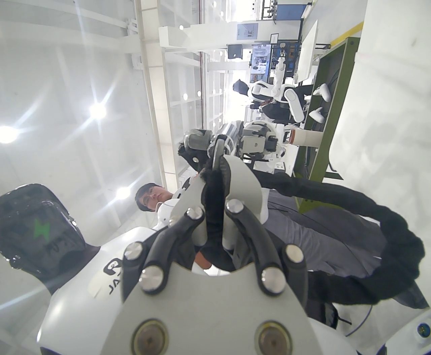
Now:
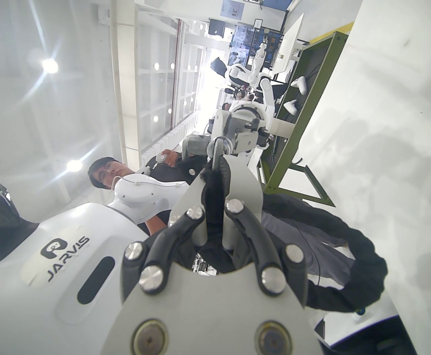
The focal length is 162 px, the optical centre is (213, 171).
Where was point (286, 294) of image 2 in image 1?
on the gripper
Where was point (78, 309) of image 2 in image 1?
hidden
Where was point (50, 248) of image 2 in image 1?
[110, 267]
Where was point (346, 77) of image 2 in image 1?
[365, 81]
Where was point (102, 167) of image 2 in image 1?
[145, 193]
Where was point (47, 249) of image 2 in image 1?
[108, 267]
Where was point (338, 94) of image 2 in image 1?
[360, 99]
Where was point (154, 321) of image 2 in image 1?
on the gripper
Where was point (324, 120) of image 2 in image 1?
[351, 126]
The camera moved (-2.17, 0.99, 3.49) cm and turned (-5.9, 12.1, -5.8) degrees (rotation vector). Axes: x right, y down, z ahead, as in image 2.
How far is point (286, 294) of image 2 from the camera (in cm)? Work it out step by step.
Same point in image 1: it moves with the camera, so can't triangulate
Estimated depth ≈ 5.7 cm
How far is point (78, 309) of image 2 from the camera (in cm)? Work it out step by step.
Same point in image 1: hidden, so can't triangulate
Estimated depth ≈ 19.8 cm
